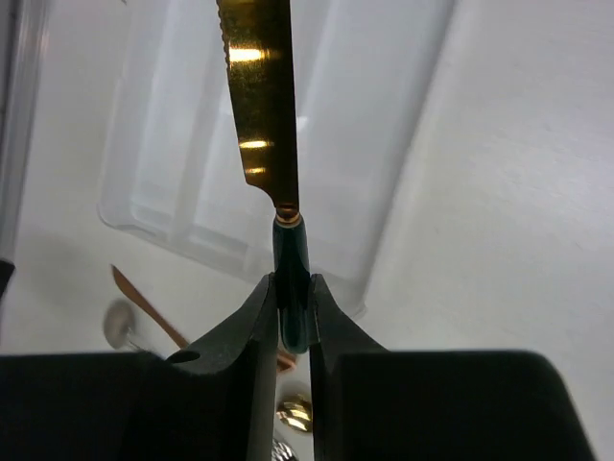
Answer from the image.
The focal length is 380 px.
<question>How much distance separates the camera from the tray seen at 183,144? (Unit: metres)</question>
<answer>0.361m</answer>
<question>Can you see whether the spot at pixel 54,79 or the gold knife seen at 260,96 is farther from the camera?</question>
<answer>the spot at pixel 54,79</answer>
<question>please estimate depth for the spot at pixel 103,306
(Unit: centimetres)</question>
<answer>41.8cm</answer>
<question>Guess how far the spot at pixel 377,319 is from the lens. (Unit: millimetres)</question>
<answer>319mm</answer>
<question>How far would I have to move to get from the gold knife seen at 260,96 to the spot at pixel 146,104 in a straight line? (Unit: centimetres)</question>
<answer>32.1cm</answer>
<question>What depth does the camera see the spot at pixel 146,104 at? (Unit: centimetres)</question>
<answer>36.7cm</answer>
